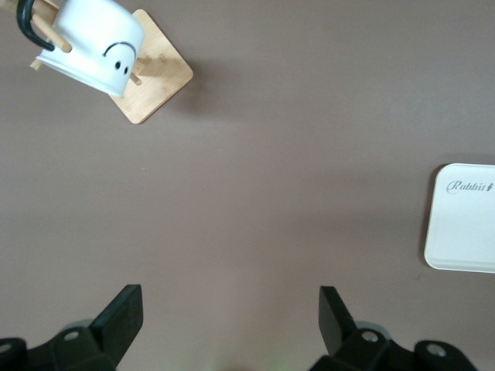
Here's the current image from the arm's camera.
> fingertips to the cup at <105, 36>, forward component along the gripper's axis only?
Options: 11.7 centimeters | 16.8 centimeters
16.8 centimeters
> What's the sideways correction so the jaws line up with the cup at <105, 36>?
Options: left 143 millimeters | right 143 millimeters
left 143 millimeters
